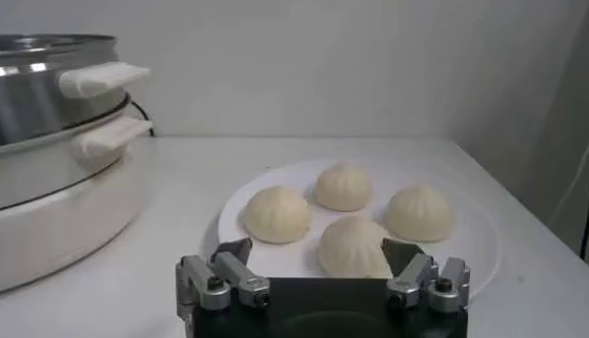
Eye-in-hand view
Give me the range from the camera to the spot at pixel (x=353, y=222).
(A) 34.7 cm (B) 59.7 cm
(A) 34.7 cm

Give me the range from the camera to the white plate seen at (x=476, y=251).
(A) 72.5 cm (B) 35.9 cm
(B) 35.9 cm

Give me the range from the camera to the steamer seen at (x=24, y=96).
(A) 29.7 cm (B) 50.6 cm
(A) 29.7 cm

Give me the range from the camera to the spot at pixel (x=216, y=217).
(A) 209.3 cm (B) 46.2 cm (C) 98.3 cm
(B) 46.2 cm

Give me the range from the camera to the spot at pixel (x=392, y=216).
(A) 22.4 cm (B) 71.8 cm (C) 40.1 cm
(C) 40.1 cm

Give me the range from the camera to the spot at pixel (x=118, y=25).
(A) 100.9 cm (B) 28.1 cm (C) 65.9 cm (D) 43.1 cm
(C) 65.9 cm

